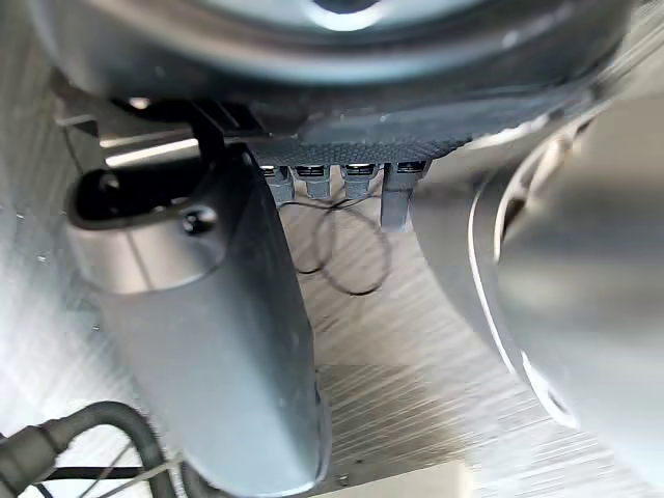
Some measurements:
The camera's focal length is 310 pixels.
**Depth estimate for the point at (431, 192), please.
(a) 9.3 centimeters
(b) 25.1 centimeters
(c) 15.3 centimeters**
c

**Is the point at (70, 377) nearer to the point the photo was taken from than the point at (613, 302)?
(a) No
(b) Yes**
a

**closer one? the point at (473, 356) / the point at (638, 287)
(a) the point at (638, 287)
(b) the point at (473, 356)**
a

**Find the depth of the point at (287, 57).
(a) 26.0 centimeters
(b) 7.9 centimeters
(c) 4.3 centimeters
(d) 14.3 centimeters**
c

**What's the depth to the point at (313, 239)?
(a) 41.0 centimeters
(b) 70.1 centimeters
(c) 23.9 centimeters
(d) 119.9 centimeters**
b

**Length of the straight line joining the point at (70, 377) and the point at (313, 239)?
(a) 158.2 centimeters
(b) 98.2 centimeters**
b

